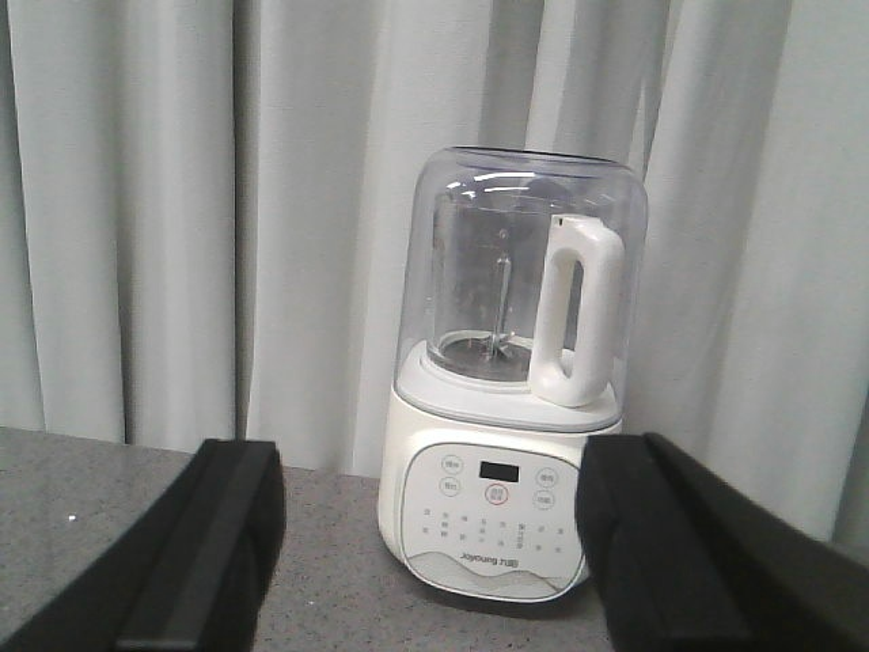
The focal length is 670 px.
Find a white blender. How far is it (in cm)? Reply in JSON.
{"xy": [509, 382], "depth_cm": 57.1}
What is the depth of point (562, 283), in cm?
54.5
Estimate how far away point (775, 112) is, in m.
0.646
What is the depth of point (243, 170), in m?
0.707
